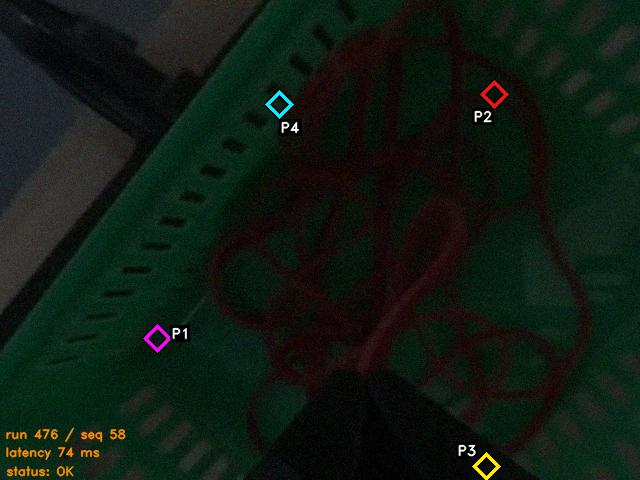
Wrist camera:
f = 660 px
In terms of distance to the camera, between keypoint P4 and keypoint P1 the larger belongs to keypoint P1.
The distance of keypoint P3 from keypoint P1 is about 0.124 m.
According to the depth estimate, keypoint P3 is 0.069 m from the camera.
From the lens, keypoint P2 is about 0.162 m away.
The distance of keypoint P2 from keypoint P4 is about 0.057 m.
